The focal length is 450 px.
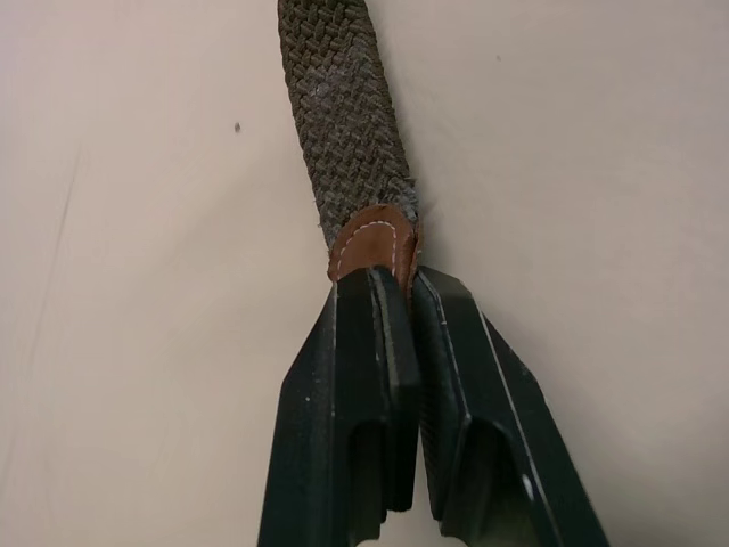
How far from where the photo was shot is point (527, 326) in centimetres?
9.7

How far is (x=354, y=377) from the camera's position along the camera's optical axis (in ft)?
0.20

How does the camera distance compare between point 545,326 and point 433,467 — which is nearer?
point 433,467

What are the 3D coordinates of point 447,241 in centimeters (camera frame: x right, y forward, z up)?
(2.1, 11.4, 0.8)

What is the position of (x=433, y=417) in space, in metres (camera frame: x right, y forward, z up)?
(0.010, 0.067, -0.022)

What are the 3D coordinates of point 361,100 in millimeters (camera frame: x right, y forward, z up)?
(-1, 110, 42)

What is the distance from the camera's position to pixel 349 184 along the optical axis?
107mm

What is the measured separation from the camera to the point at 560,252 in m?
0.09

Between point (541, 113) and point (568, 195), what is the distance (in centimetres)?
2.1

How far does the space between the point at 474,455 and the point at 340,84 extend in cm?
9.1

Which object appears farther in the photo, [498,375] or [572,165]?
[572,165]

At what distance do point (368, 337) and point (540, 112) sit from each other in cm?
7.0

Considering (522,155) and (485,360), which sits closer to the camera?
(485,360)

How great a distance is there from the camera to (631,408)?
83 millimetres

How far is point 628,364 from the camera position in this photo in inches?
3.32

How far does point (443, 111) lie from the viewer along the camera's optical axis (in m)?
0.12

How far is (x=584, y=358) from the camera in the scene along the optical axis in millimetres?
89

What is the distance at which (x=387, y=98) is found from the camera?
0.363 ft
